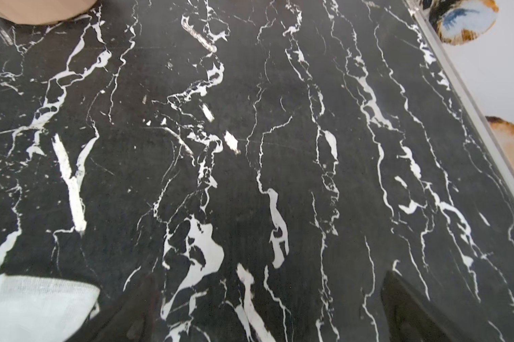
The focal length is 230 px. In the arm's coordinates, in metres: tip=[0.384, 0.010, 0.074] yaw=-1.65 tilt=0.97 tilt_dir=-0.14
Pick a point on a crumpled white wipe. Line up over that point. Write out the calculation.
Crumpled white wipe: at (7, 313)
Where the gripper would land: (262, 285)
Offset right in the image ≈ -0.144 m
Offset up in the image ≈ -0.015 m
Image right, in the arm's axes = (cos(yaw), sin(yaw)) = (cos(-1.65), sin(-1.65)) = (-0.079, -0.997)
Image up, in the arm's axes = (-sin(yaw), cos(yaw)) = (0.997, -0.079)
Move = offset right * image right + offset up * image up = -0.144 * (-0.079, -0.997) + (-0.015) * (0.997, -0.079) = (-0.004, 0.145) m
Target = tip + move = (0.384, 0.010) + (-0.004, 0.145) = (0.380, 0.155) m
Length of the move = sqrt((-0.004)^2 + 0.145^2) = 0.145 m
Already lined up (within 0.02 m)? 0.145 >= 0.02, so no
